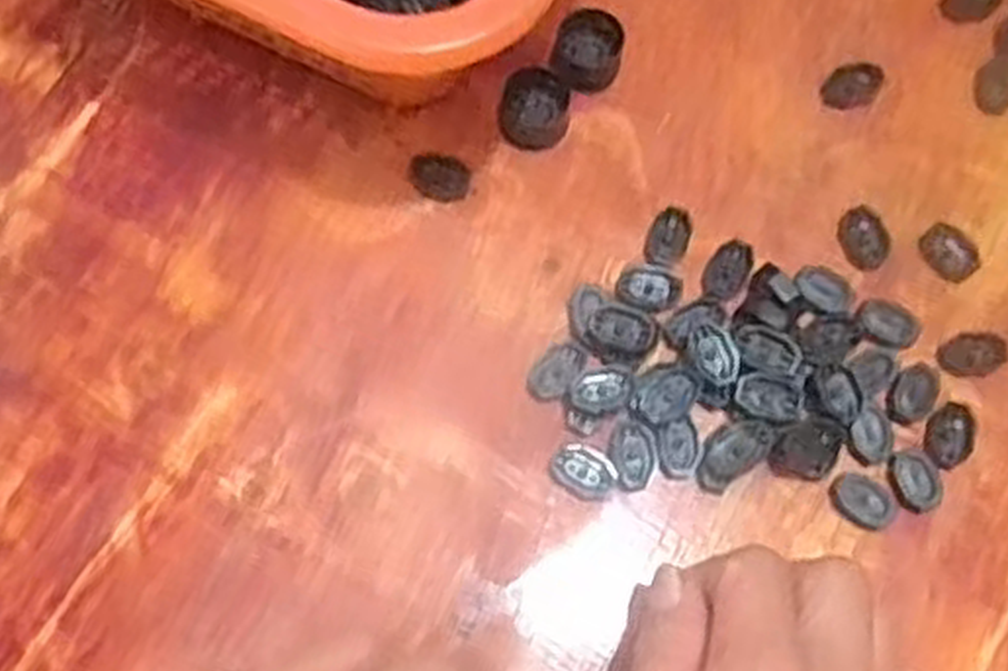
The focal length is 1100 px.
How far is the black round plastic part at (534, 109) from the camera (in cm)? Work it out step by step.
Opposite edges: (533, 66), (533, 152)
True size ≈ 3.1 cm
Size in pixels = 152 - 66 = 86 px
Depth = focal length × true size / size in pixels = 1100 × 3.1 / 86 = 39.7 cm
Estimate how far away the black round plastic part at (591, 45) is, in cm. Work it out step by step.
Opposite edges: (587, 7), (587, 94)
True size ≈ 3.2 cm
Size in pixels = 94 - 7 = 87 px
Depth = focal length × true size / size in pixels = 1100 × 3.2 / 87 = 40.5 cm
